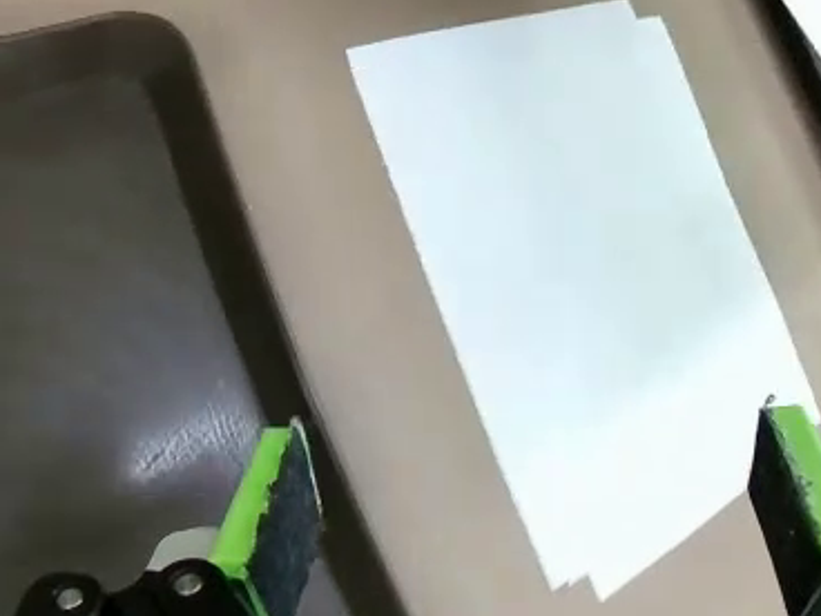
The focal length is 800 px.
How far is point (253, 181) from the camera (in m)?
0.364
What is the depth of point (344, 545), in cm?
33.1
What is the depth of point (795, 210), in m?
0.562
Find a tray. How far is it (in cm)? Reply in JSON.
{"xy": [34, 342], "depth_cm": 29.2}
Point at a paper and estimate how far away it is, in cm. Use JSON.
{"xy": [619, 335], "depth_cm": 44.9}
